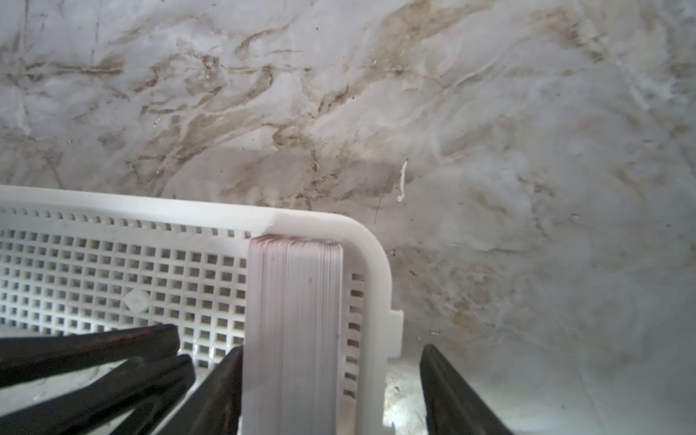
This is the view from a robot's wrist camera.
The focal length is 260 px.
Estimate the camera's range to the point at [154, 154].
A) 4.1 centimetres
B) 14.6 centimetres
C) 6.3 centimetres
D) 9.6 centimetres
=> B) 14.6 centimetres
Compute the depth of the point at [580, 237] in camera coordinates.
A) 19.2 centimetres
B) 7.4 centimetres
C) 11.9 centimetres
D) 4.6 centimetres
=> C) 11.9 centimetres
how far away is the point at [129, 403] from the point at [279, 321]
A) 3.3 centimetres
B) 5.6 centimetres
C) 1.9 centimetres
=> B) 5.6 centimetres
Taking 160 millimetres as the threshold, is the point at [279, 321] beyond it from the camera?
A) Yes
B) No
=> B) No
